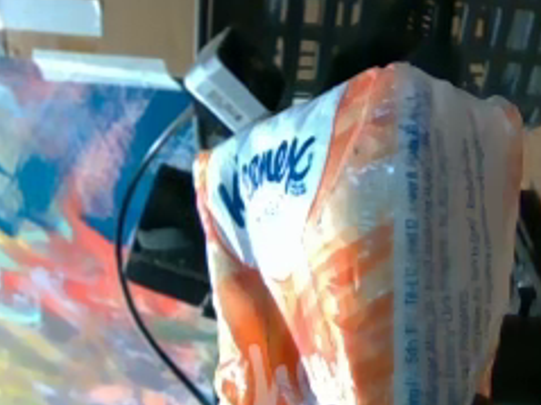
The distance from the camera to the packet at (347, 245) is 0.084 meters.
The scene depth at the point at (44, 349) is 1.270 meters.
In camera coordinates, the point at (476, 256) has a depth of 0.083 meters.
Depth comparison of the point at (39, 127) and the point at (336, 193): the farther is the point at (39, 127).
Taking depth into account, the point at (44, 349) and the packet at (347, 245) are 1.264 meters apart.
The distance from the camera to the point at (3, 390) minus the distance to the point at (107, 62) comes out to 0.318 meters.
